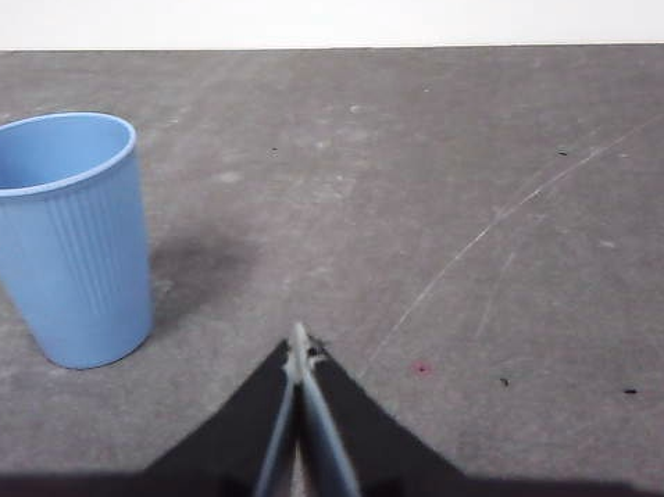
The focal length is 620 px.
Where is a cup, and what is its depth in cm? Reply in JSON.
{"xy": [57, 235], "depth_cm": 25.9}
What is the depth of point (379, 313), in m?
0.332
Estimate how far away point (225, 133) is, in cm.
54.9
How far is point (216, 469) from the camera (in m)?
0.079
